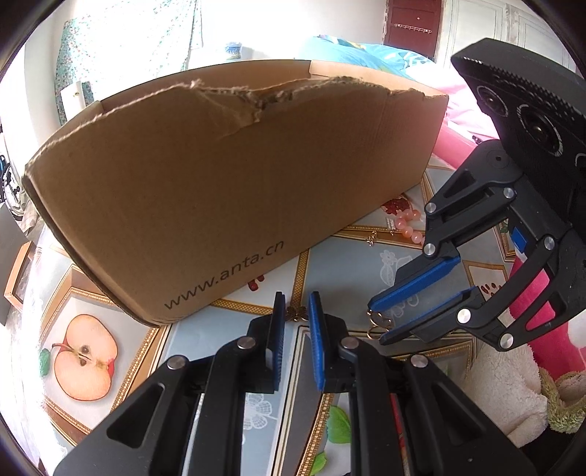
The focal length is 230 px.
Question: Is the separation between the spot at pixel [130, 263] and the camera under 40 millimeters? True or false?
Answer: false

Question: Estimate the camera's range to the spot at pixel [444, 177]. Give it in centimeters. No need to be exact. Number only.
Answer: 23

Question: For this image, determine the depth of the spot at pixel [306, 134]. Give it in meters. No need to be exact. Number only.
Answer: 0.08

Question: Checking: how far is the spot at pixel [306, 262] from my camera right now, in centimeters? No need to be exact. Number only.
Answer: 15

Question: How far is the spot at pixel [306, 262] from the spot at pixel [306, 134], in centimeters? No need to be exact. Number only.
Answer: 9

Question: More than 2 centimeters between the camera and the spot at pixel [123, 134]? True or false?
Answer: true

